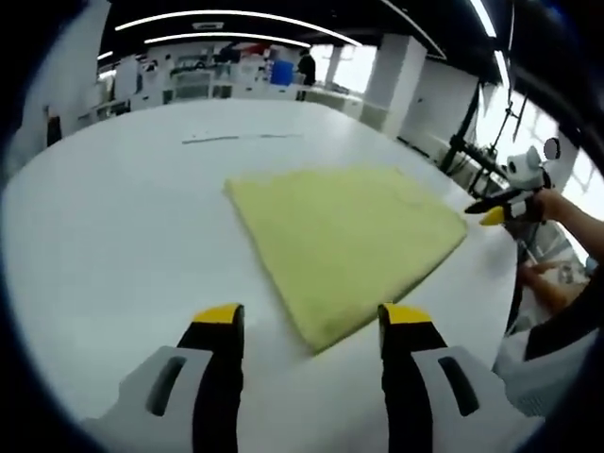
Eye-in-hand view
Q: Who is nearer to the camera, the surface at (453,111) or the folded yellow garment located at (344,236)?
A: the folded yellow garment located at (344,236)
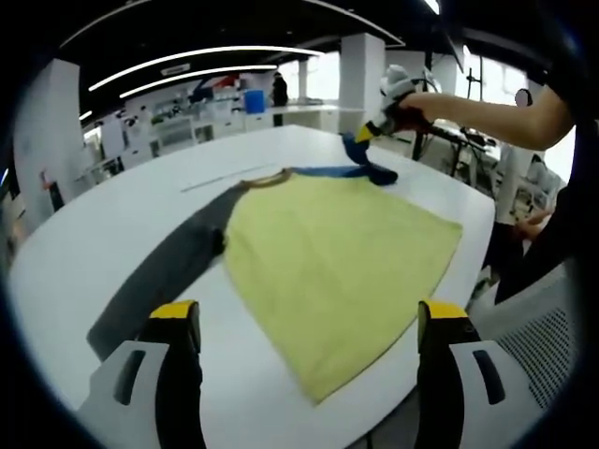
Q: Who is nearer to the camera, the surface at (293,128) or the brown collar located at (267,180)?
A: the brown collar located at (267,180)
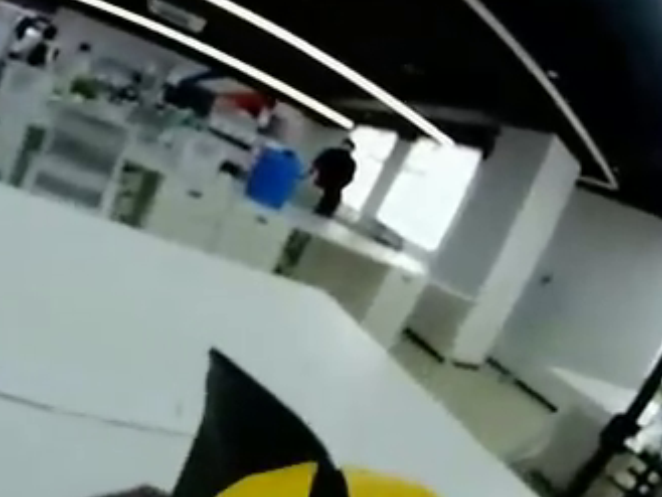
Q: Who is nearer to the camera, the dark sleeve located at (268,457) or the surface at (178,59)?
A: the dark sleeve located at (268,457)
